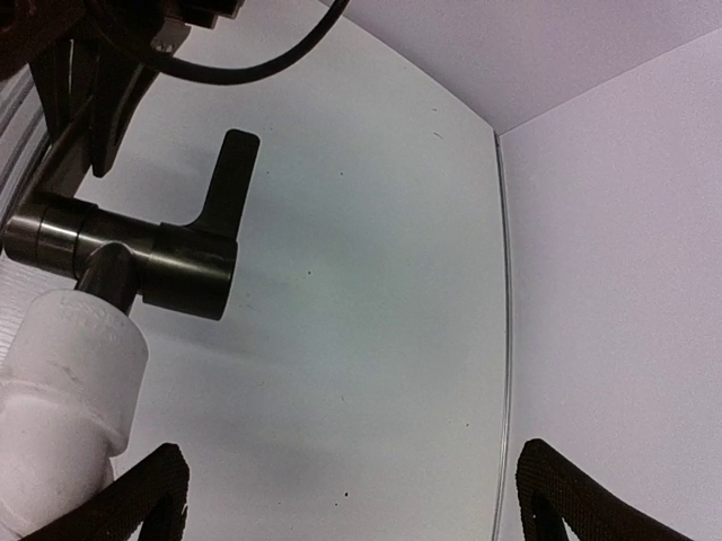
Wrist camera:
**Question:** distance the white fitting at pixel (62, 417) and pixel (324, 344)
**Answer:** 14.0 inches

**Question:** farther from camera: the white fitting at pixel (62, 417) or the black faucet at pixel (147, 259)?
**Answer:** the black faucet

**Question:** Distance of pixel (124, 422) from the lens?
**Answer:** 3.2 inches

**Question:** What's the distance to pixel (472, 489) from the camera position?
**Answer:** 19.8 inches

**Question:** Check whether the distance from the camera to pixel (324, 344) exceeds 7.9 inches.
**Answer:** yep

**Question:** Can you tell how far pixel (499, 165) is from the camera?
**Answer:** 31.7 inches

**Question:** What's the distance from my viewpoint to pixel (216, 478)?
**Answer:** 12.3 inches

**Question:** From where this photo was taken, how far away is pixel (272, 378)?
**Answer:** 14.7 inches

